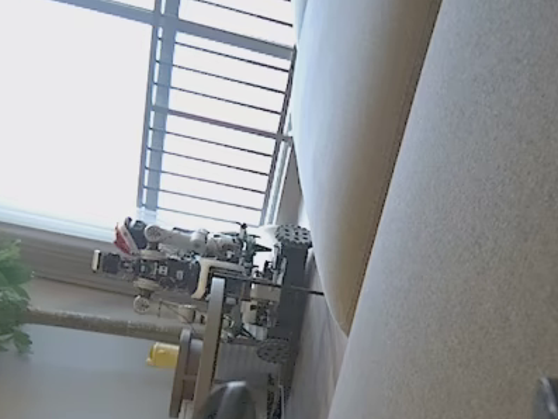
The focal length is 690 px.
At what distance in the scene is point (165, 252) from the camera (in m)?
3.38

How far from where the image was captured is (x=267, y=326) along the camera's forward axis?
131.47 inches

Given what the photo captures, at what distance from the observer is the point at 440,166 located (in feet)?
1.20

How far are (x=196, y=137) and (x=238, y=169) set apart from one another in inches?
12.34

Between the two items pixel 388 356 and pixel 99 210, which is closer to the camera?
pixel 388 356

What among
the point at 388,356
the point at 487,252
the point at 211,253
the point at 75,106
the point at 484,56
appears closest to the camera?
the point at 487,252

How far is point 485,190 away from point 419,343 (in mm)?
88

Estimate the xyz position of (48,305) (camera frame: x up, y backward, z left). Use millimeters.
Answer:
(-545, -4026, 1263)

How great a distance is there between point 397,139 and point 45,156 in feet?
13.73

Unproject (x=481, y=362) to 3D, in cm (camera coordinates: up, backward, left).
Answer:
(-5.7, -25.4, -7.7)

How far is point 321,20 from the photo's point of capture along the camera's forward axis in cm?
131.7

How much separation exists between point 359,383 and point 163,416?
336.5 cm

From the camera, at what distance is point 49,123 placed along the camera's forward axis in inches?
177.41

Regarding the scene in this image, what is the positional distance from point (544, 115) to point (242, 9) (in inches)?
159.04

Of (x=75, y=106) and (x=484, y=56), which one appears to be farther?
(x=75, y=106)

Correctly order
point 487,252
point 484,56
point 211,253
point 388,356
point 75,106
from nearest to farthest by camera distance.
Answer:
point 487,252, point 484,56, point 388,356, point 211,253, point 75,106

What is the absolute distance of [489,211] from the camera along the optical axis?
27.9cm

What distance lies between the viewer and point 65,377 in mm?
3766

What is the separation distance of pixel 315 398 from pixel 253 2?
93.80 inches

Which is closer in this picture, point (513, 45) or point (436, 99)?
point (513, 45)

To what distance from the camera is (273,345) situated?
10.907 ft

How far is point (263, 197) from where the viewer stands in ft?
15.15

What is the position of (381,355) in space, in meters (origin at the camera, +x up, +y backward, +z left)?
(-0.086, -0.405, -0.061)
